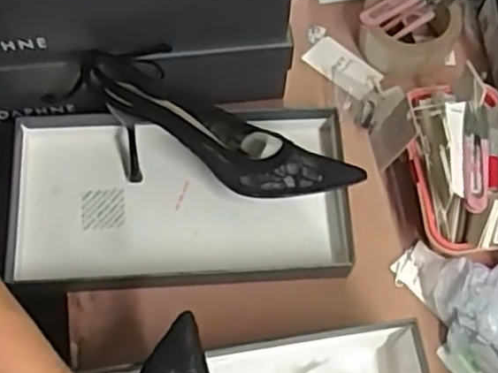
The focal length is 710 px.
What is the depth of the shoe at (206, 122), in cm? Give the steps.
Opposite edges: (78, 57), (347, 187)
Real size across the line of sight ≈ 26.9 cm
Size in the image = sqrt((347 - 78)^2 + (187 - 57)^2) = 299 px
Depth = focal length * real size / size in the image = 710 * 26.9 / 299 = 63.9 cm
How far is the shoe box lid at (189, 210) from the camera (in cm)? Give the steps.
Opposite edges: (9, 203), (347, 194)
Real size across the line of sight ≈ 31.2 cm
Size in the image = sqrt((347 - 9)^2 + (203 - 194)^2) = 338 px
Depth = focal length * real size / size in the image = 710 * 31.2 / 338 = 65.5 cm
